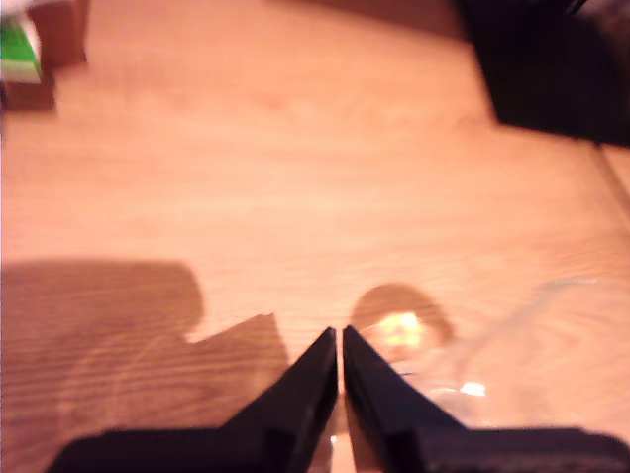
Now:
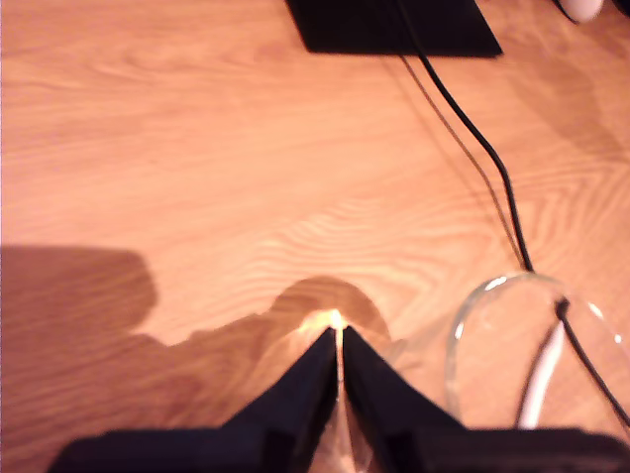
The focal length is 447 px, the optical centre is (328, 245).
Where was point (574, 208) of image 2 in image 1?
out of view
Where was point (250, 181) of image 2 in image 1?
[445, 217]
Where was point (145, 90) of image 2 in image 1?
[380, 136]
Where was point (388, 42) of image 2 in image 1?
[565, 125]
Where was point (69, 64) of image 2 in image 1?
[334, 110]
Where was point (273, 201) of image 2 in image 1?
[461, 236]
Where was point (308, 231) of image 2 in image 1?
[486, 265]
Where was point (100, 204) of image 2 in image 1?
[346, 212]
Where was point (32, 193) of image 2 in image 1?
[306, 195]
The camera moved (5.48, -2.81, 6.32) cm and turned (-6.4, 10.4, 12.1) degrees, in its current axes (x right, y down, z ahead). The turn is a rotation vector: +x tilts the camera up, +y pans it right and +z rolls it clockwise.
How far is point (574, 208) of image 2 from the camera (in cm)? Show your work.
In image 1: out of view, so can't triangulate
Estimated depth: about 33.4 cm
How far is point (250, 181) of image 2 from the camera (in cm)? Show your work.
In image 1: (445, 217)
Lens distortion: small
Corrected for the turn = (445, 217) rotated by (6.4, -10.4, -12.1) degrees = (350, 153)
Disparity in x = 350 - 250 = 100 px
Pixels from centre = 350 - 328 = 22 px
Depth = (focal length * move right - pixels from centre * move ahead) / disparity = (447 * 5.48 - 22 * 6.32) / 100 = (2449.56 - 139.04) / 100 = 2310.52 / 100 = 23.1 cm
